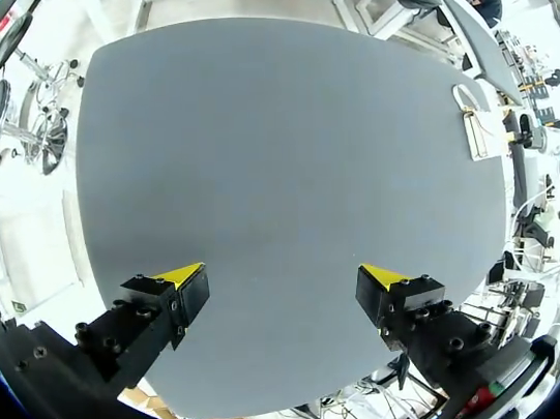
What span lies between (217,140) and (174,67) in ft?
0.445

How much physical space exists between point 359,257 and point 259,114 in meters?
0.255

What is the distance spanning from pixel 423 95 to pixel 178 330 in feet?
1.802

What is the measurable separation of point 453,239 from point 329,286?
13.49 inches

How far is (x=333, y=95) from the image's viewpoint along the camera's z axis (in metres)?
0.300

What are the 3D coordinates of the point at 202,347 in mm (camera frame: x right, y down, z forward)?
(-112, 203, 260)

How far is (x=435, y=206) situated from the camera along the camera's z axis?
1.195ft

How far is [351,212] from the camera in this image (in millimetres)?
310

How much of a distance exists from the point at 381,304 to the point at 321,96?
0.987 ft

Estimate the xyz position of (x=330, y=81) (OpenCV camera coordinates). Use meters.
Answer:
(0.081, -0.202, 0.299)

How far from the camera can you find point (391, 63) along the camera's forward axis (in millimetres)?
336

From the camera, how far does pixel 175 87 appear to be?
0.241 metres

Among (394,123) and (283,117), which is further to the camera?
(394,123)

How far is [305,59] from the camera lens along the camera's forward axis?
0.287 metres

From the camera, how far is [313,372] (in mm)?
307

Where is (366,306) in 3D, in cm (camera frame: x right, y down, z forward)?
(4.3, 4.9, 9.5)

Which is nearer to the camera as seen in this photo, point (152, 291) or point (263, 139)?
point (152, 291)

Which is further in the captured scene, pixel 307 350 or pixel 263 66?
pixel 307 350

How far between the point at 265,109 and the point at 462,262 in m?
0.577

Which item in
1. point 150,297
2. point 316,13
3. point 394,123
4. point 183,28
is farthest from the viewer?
point 316,13

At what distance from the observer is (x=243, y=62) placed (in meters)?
0.263

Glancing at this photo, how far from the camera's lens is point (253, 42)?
265 mm

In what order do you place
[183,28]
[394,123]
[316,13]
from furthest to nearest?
[316,13], [394,123], [183,28]
